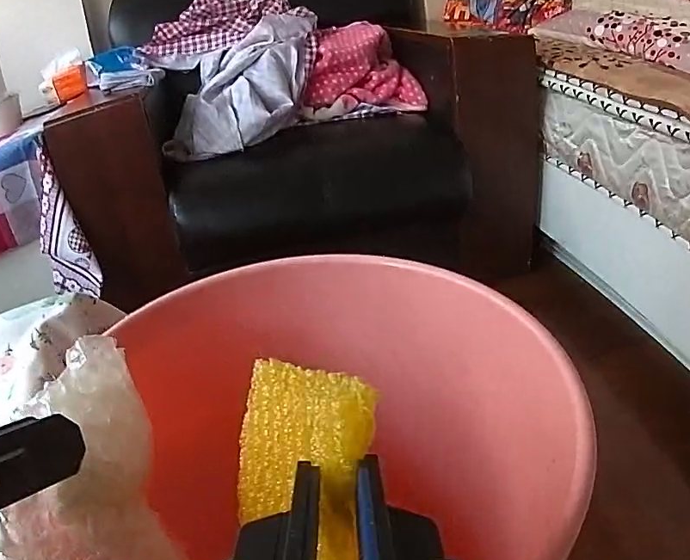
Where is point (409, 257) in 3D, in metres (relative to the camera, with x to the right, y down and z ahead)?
(0.126, -0.045, 1.042)

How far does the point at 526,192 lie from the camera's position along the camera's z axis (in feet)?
3.453

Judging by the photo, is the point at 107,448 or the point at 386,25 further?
the point at 386,25

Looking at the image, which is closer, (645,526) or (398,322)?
(398,322)

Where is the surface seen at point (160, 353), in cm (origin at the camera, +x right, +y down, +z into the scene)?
(-9.4, 3.6, 25.6)

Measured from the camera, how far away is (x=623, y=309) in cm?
91.3

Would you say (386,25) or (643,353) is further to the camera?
(386,25)

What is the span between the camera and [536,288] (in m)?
1.115

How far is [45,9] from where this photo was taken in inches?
45.01

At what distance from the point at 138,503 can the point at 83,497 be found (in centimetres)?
2.0

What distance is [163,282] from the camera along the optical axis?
3.047 ft

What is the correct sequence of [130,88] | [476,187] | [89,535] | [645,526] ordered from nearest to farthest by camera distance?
[89,535] < [645,526] < [130,88] < [476,187]

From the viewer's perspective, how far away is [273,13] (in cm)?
117.1

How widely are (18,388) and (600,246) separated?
96.5 centimetres

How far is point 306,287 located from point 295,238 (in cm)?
67.4

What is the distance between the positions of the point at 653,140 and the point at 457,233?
17.49 inches

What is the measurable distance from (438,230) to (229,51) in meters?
0.619

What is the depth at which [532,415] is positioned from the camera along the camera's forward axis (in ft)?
0.669

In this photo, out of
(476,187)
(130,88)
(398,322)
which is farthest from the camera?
(476,187)

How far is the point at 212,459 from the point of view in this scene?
0.271 metres

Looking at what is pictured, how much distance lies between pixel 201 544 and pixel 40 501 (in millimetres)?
149

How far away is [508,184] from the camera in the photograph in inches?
40.73

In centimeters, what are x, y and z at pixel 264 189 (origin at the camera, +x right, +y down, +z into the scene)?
(-13.9, -15.8, 90.9)
